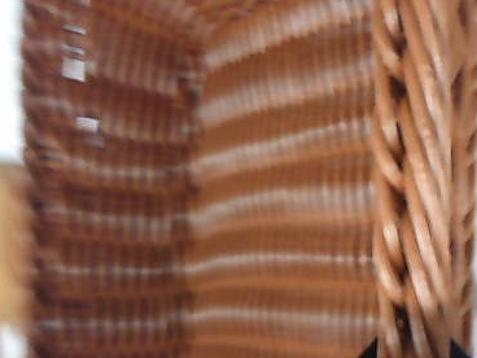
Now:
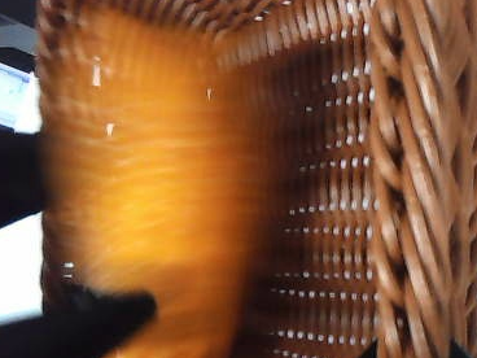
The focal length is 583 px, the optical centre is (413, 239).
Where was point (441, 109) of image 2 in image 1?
moved
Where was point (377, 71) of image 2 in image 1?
moved
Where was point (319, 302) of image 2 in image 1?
moved
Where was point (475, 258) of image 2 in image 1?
moved
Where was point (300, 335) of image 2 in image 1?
moved
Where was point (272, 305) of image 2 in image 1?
moved
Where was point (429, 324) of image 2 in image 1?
moved
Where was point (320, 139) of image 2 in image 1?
moved
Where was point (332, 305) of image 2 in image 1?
moved
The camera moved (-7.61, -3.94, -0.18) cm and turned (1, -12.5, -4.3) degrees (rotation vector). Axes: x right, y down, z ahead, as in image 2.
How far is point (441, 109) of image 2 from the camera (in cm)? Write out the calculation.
Match in image 1: it moved, so can't triangulate
Estimated depth ≈ 10.6 cm
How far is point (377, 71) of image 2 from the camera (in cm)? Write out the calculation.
Match in image 1: it moved, so can't triangulate
Estimated depth ≈ 11.0 cm
